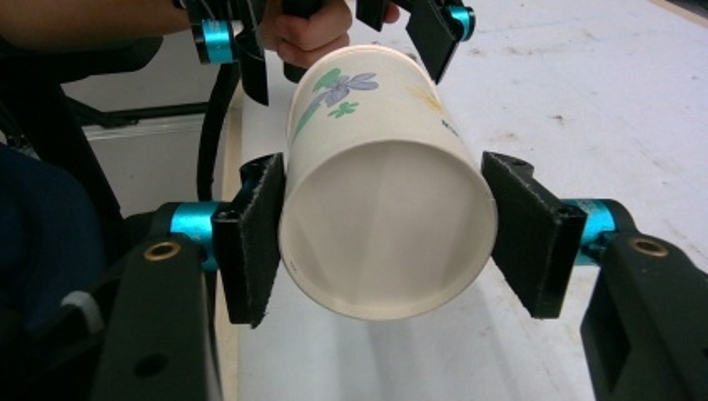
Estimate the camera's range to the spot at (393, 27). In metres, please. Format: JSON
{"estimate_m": 0.428}

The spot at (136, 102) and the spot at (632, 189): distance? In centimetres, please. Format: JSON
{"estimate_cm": 165.2}

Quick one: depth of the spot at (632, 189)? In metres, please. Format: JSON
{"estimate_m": 0.242}

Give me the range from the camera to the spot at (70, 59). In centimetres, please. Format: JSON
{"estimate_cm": 33.3}

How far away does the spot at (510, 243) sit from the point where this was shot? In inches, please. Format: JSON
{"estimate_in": 3.4}

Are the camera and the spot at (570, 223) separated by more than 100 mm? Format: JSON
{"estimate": false}

